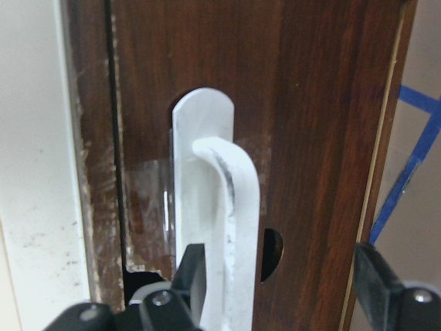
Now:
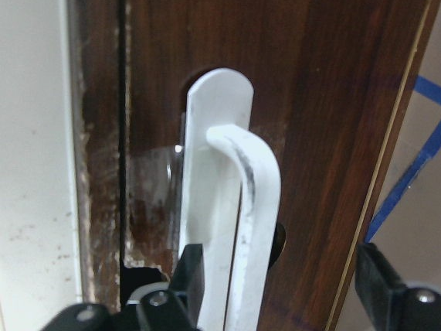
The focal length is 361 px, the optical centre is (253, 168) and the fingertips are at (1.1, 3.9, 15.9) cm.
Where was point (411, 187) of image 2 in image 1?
[405, 192]
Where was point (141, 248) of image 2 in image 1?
[141, 253]
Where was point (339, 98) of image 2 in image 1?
[322, 110]
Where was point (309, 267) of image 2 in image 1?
[311, 276]
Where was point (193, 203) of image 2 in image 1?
[186, 211]
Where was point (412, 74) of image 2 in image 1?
[395, 84]
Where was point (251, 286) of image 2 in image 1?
[240, 283]
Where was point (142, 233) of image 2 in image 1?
[141, 240]
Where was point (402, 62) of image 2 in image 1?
[383, 73]
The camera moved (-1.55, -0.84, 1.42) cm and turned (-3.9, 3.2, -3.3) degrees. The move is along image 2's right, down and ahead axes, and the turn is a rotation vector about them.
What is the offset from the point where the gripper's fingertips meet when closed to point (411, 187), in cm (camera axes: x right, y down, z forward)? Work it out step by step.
In image 1: (405, 192)
Lens distortion: small
With the camera's turn undone = (405, 192) rotated by (3.9, -3.2, 3.3) degrees = (381, 175)
Parallax in x = 381 − 411 = -30 px
Pixels from centre = 381 − 253 = 128 px
Depth = (focal length × move right − pixels from centre × move ahead) / parallax = (361 × (-1.55) − 128 × 1.42) / (-30) = (-559.55 − 181.76) / (-30) = -741.31 / (-30) = 24.7 cm
Right of the camera = (x − centre x) × depth / focal length = (411 − 253) × 24.7 / 361 = 10.8 cm
Down from the camera = (y − centre y) × depth / focal length = (187 − 168) × 24.7 / 361 = 1.3 cm
From the fingertips = (right, down, depth) − fingertips = (10.8, 1.3, 24.7) − (1.1, 3.9, 15.9) = (9.7, -2.6, 8.8) cm
Between the fingers? no
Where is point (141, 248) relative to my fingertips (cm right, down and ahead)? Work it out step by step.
In image 1: (141, 253)
Lens distortion: small
With the camera's turn undone = (141, 253) rotated by (3.9, -3.2, 3.3) degrees = (116, 222)
Parallax in y = 222 − 248 = -26 px
Pixels from centre = 222 − 168 = 54 px
Depth = (focal length × move down − pixels from centre × move ahead) / parallax = (361 × (-0.84) − 54 × 1.42) / (-26) = (-303.24 − 76.68) / (-26) = -379.92 / (-26) = 14.6 cm
Right of the camera = (x − centre x) × depth / focal length = (141 − 253) × 14.6 / 361 = -4.5 cm
Down from the camera = (y − centre y) × depth / focal length = (248 − 168) × 14.6 / 361 = 3.2 cm
From the fingertips = (right, down, depth) − fingertips = (-4.5, 3.2, 14.6) − (1.1, 3.9, 15.9) = (-5.6, -0.7, -1.3) cm
Between the fingers? no
